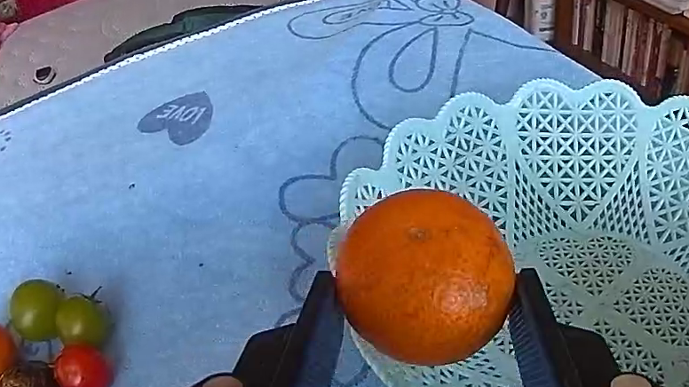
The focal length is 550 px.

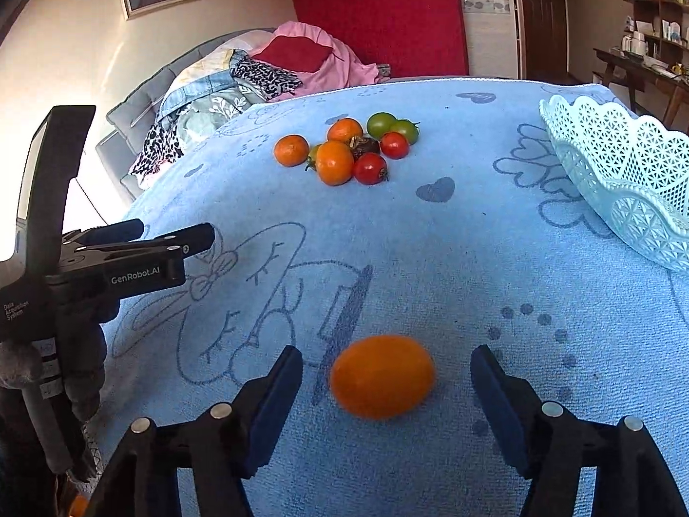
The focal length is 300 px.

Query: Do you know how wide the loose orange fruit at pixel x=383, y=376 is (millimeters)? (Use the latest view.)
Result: Something like 45mm.
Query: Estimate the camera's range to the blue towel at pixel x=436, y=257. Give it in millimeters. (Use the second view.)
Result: Approximately 184mm.
